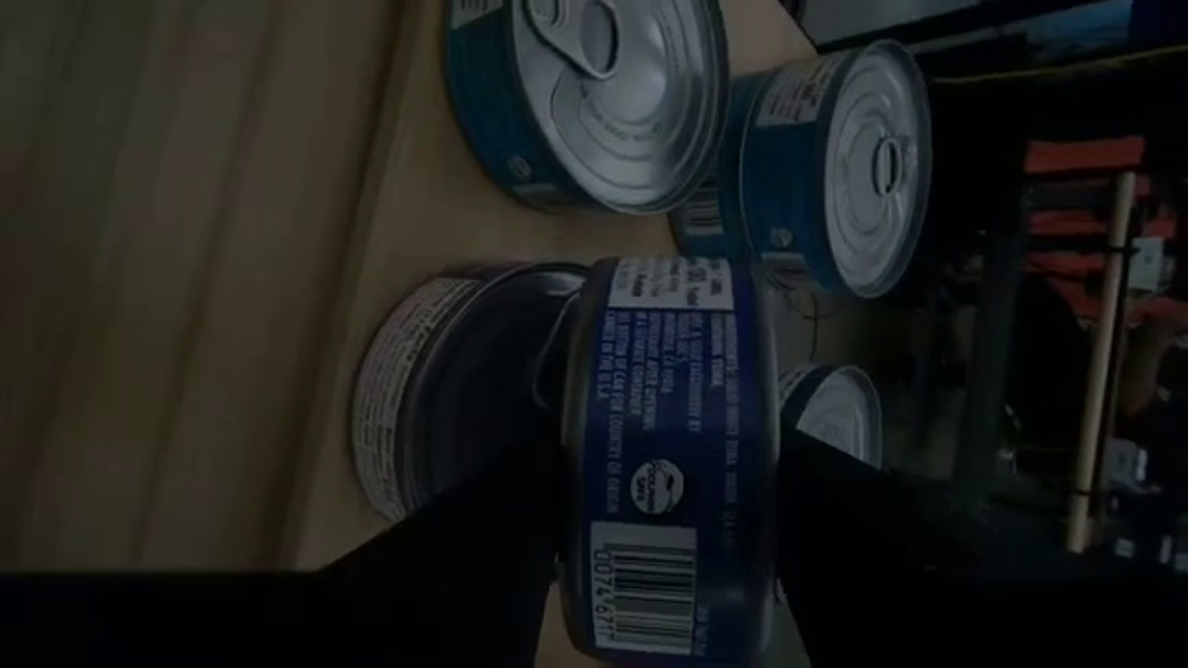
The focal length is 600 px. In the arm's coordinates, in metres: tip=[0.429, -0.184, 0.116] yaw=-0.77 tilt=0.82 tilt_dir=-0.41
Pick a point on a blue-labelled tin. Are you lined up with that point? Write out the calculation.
Blue-labelled tin: pixel (663, 401)
Spot straight below the gripper: (507, 403)
Offset right in the image ~ -0.015 m, after correcting for the viewing angle (in raw pixels, the point is right of the landing spot)
Offset up in the image ~ 0.011 m
Image right, in the arm's axes = (cos(yaw), sin(yaw)) = (cos(-0.77), sin(-0.77)) = (0.718, -0.696)
Image up, in the arm's axes = (-sin(yaw), cos(yaw)) = (0.696, 0.718)
Move = offset right * image right + offset up * image up = -0.015 * (0.718, -0.696) + 0.011 * (0.696, 0.718) = (-0.003, 0.018) m
Target = tip + move = (0.429, -0.184) + (-0.003, 0.018) = (0.426, -0.166) m
Length of the move = sqrt((-0.003)**2 + 0.018**2) = 0.018 m
Lined up (within 0.02 m)? 0.018 < 0.02, so yes
